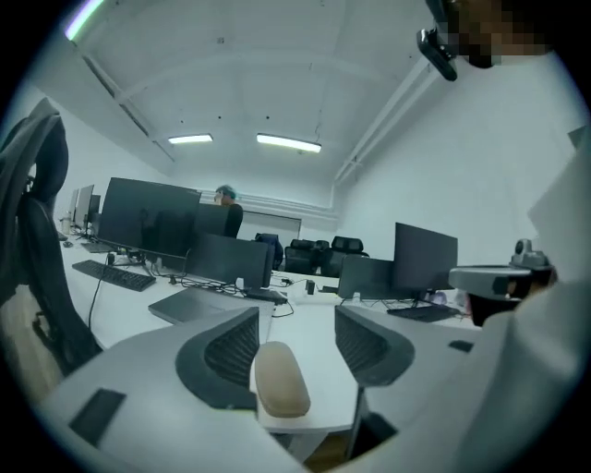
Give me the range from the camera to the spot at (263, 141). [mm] 2225 millimeters
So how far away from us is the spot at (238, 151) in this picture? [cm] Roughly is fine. 330 centimeters
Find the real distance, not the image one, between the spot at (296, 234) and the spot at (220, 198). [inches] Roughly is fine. 101 inches
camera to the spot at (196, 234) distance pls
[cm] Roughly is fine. 65 centimeters
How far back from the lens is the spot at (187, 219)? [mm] 580 millimeters
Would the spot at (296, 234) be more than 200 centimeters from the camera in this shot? yep
